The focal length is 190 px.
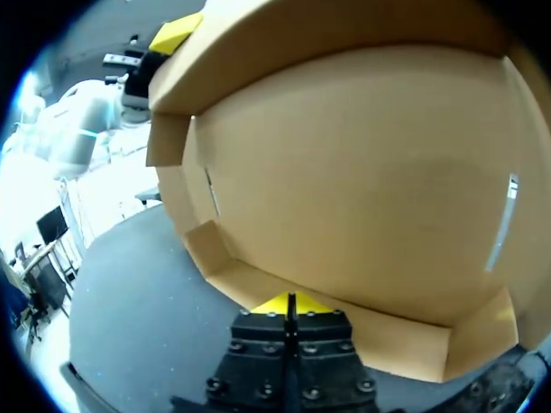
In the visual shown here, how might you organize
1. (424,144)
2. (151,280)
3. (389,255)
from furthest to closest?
(151,280)
(389,255)
(424,144)

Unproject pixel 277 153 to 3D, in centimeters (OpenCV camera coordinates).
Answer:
(0.1, -2.9, 10.1)

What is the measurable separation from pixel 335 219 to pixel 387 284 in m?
0.047

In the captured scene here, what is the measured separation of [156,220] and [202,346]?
1.286 ft

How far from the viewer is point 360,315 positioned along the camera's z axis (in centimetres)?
9.2

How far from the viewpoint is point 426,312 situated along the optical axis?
0.068 meters

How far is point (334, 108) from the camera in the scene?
2.86 inches

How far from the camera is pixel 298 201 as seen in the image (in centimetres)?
10.3

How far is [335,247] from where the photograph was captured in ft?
0.320

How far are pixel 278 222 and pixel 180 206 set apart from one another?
14.0cm

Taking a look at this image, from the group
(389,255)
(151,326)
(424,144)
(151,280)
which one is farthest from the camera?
(151,280)

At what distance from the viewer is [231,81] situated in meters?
0.091

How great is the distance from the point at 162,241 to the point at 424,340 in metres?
0.330

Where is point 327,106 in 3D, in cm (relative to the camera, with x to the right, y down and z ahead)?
(2.2, -4.5, 7.4)

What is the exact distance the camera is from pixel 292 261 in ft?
0.406

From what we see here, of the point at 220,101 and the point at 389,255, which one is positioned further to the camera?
the point at 220,101

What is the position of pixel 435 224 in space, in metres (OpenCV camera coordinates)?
(0.066, 0.006, 0.058)

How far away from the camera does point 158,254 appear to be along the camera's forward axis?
21.7 centimetres

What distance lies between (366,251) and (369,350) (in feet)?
0.176

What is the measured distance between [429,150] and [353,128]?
0.033m

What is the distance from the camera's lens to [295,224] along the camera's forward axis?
0.110 m

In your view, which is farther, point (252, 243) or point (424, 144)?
point (252, 243)

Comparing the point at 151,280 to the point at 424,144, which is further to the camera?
the point at 151,280
